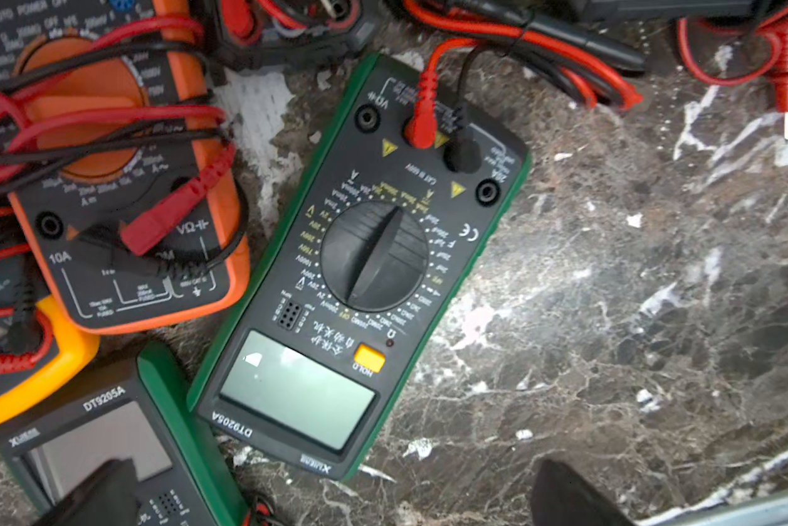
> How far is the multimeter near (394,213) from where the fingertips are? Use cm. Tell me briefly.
The fingertips are 9.8 cm from the multimeter near (394,213).
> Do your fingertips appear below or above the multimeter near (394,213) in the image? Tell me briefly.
In the image, the fingertips are below the multimeter near (394,213).
